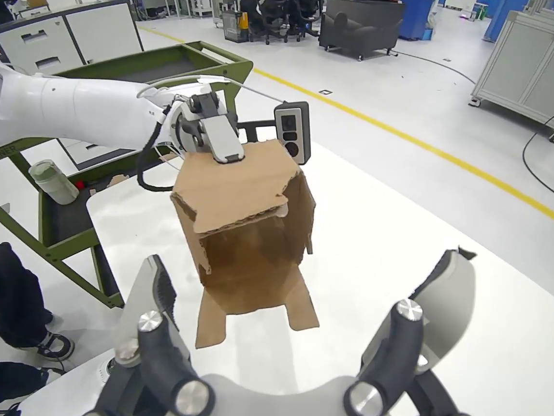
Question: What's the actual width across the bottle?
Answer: 76mm.

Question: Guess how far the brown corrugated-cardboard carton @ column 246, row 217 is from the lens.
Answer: 105mm.

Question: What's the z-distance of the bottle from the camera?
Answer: 654mm.

